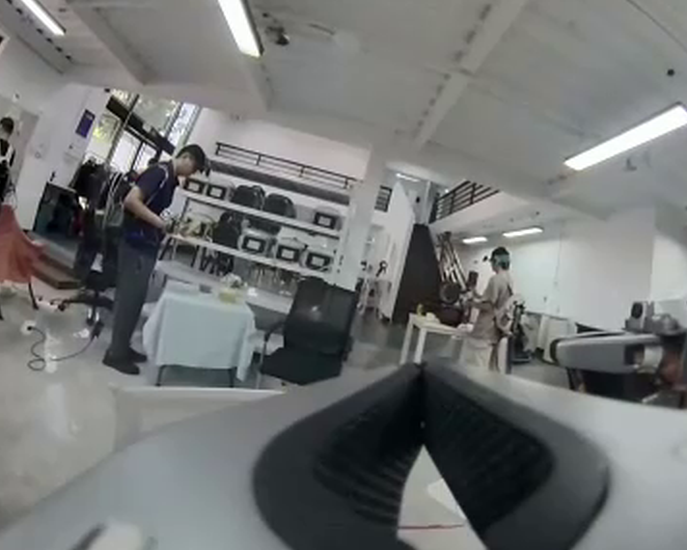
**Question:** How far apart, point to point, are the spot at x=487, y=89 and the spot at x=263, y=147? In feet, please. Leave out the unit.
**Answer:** 22.8

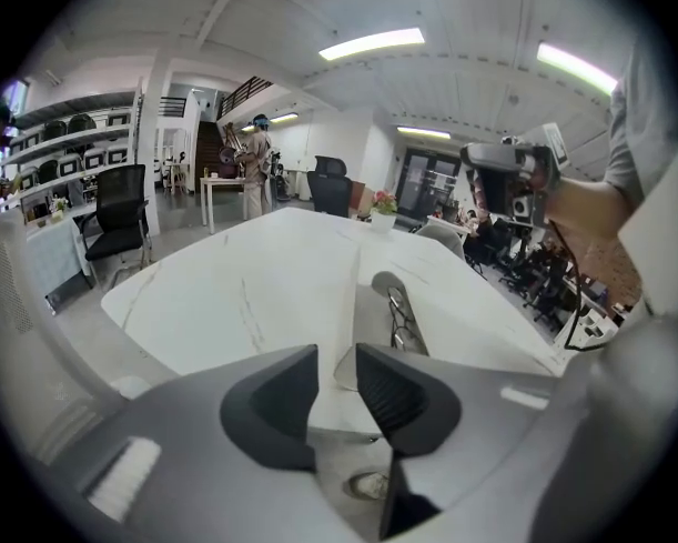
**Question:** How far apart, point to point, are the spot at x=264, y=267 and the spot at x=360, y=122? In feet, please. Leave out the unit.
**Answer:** 14.1

